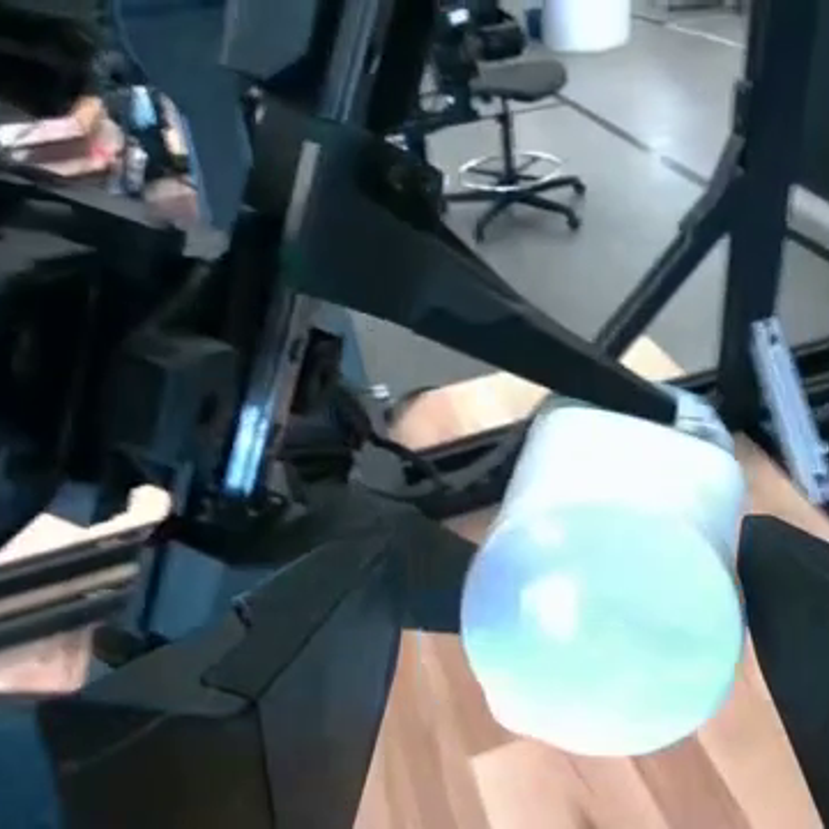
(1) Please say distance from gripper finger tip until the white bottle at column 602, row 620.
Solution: 0.5 in
